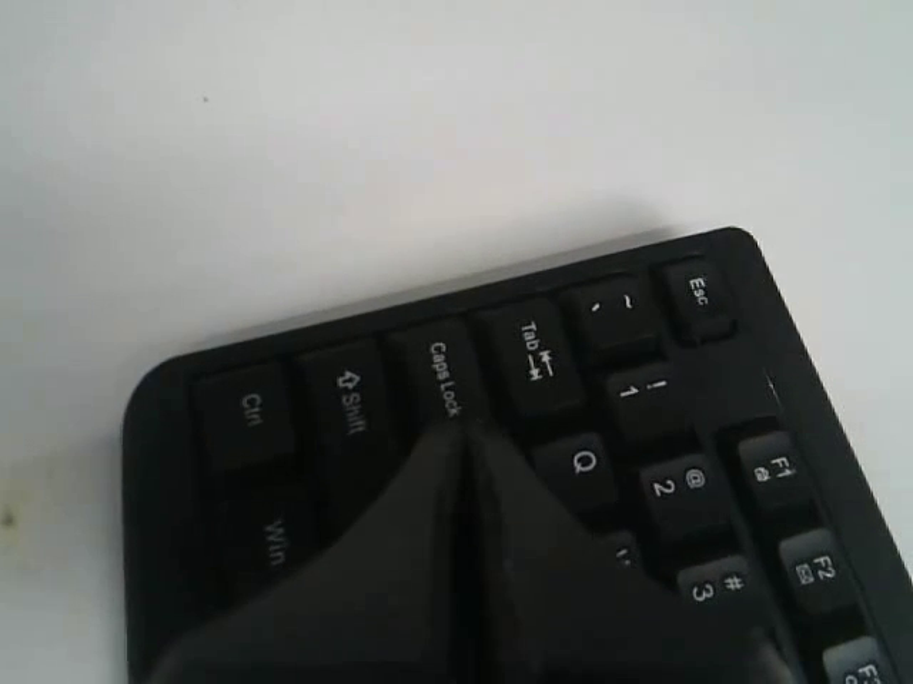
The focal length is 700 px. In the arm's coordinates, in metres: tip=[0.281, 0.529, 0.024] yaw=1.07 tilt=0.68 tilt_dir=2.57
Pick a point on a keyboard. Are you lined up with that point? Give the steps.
Keyboard: pixel (628, 369)
Spot straight below the gripper: (451, 518)
Error right in the picture ≈ 0.034 m
Error up in the picture ≈ 0.029 m
Picture right, in the arm's axes = (cos(yaw), sin(yaw)) = (cos(1.07), sin(1.07)) = (0.480, 0.877)
Picture up, in the arm's axes = (-sin(yaw), cos(yaw)) = (-0.877, 0.480)
Move = error right * picture right + error up * picture up = 0.034 * (0.480, 0.877) + 0.029 * (-0.877, 0.480) = (-0.009, 0.044) m
New position = tip + move = (0.281, 0.529) + (-0.009, 0.044) = (0.272, 0.573) m
Distance to move = sqrt((-0.009)^2 + 0.044^2) = 0.045 m
Lined up (within 0.02 m)? 0.045 >= 0.02, so no
